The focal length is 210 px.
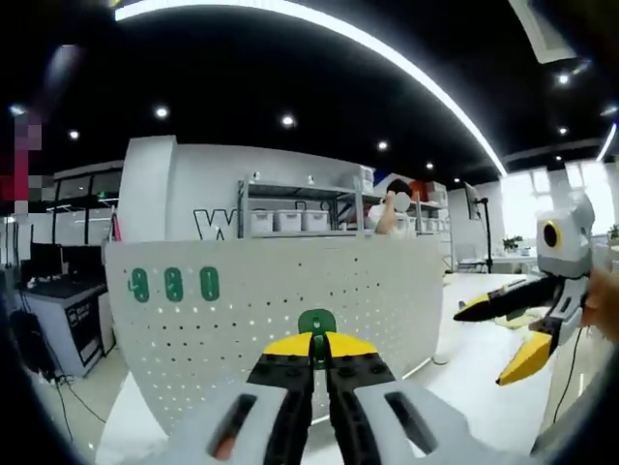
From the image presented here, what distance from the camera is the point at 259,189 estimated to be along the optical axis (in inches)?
91.62

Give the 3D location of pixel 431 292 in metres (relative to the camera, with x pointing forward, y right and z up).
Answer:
(0.452, 0.302, -0.142)

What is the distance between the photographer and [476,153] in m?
3.21

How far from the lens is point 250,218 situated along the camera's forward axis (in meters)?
2.12

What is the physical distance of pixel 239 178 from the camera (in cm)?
262.8

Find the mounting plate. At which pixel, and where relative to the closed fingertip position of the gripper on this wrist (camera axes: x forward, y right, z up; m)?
[281, 300], offset (0.157, -0.044, -0.041)

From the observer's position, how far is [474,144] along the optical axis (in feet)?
9.58

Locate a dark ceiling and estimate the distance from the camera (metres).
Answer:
(289,77), 1.817 metres

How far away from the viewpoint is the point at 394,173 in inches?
165.64

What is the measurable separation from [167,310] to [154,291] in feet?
0.10

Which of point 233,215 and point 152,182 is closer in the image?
point 152,182

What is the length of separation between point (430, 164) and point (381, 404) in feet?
16.46

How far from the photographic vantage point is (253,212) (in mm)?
2148

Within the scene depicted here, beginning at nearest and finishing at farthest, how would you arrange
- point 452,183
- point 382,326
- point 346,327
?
1. point 346,327
2. point 382,326
3. point 452,183

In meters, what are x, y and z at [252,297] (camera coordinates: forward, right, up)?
(0.263, -0.085, -0.084)

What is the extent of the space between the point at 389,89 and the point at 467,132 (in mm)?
1938

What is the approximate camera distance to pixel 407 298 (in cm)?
40.5

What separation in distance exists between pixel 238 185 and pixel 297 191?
2.729ft

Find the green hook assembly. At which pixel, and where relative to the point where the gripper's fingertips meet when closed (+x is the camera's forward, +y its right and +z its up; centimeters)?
[316,323], offset (-0.2, 0.4, -0.5)

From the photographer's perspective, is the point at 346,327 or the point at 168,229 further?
the point at 168,229
